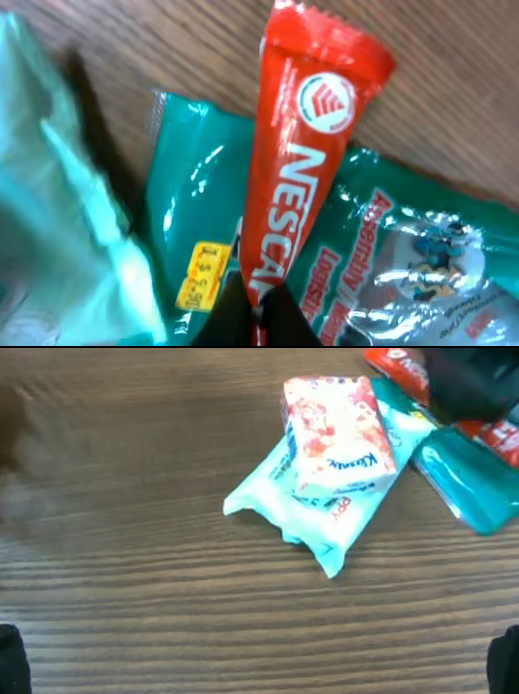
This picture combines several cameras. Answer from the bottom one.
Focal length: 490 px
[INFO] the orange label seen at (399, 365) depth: 0.369 meters.
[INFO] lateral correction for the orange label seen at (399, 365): Right.
